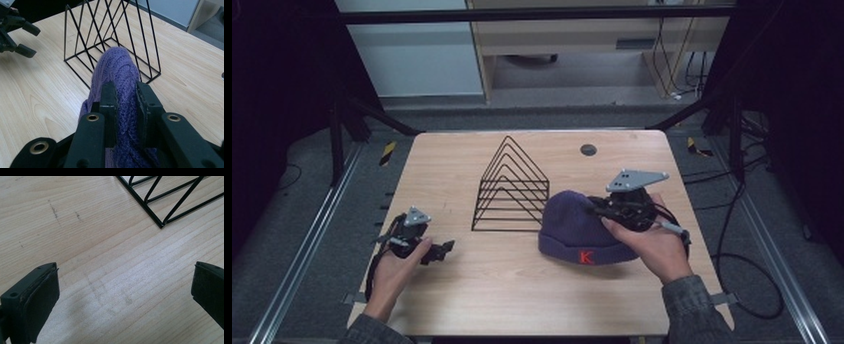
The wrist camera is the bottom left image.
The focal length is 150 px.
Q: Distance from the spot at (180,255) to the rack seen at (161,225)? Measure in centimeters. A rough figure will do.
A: 4
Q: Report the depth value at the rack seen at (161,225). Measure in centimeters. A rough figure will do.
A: 15
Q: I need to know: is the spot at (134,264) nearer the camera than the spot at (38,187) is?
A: yes
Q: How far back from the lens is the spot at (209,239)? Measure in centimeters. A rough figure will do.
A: 15
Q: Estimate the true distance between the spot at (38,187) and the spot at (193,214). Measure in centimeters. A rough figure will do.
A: 18
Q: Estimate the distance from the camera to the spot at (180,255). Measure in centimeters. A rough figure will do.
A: 14
